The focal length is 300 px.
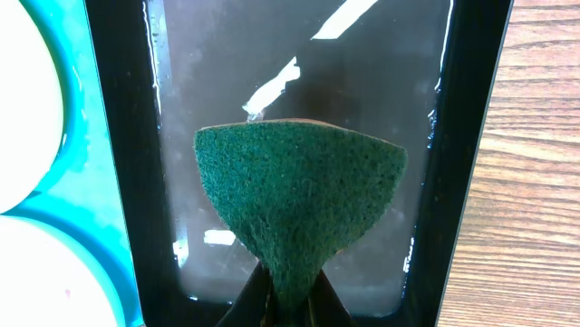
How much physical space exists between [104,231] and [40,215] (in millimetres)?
49

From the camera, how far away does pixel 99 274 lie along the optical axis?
220 millimetres

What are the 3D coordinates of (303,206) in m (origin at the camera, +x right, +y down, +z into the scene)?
(0.004, 0.011, 0.071)

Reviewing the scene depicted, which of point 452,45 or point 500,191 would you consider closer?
point 452,45

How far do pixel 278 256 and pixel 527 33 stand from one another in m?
0.181

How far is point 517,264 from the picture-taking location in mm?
200

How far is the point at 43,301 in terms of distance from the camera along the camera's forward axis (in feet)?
0.762

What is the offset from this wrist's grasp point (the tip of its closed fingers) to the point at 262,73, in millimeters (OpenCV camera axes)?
(-15, -87, 79)

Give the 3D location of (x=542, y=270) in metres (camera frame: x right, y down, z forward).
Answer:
(0.174, 0.074, 0.199)

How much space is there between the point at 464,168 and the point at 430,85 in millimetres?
51

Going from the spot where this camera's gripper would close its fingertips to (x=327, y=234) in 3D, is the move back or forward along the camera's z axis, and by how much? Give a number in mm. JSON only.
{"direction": "back", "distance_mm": 23}

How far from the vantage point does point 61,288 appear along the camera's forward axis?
0.742ft

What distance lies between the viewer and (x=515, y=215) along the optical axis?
7.43 inches

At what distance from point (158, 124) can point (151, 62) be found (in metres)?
0.039

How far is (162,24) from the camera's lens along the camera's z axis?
170 mm

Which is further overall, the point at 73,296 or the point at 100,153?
the point at 73,296

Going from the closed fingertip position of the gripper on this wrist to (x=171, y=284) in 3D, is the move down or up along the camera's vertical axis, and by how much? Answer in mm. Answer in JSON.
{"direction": "down", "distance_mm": 58}

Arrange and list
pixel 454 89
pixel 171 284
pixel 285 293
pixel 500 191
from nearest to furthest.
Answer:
pixel 285 293 → pixel 454 89 → pixel 500 191 → pixel 171 284

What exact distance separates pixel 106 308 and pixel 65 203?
85mm

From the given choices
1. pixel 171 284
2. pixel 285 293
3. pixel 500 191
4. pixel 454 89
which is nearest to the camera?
pixel 285 293

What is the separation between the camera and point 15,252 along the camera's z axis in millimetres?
224

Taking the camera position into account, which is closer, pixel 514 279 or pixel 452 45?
pixel 452 45

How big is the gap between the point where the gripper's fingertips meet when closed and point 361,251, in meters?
0.125

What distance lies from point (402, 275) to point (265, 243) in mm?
172

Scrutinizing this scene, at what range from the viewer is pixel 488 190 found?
18.5 centimetres

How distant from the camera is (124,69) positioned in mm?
162

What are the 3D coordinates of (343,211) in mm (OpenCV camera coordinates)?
(14, 12, 74)
